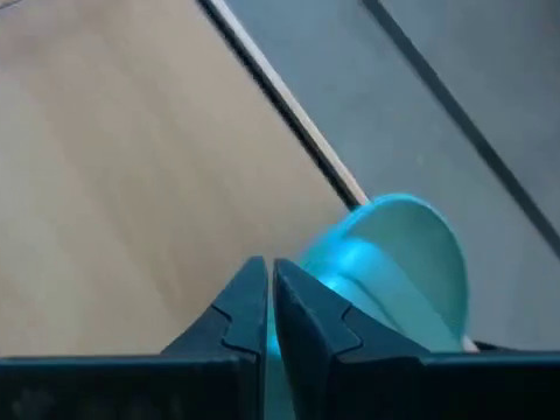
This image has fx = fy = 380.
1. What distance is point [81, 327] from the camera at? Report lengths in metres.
0.202
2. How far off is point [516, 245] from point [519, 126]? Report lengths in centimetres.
51.0
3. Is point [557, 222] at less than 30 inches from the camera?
No.
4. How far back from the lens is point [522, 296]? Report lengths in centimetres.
145.5
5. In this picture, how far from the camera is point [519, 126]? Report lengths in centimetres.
165.0
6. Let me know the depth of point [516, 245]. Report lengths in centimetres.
149.5
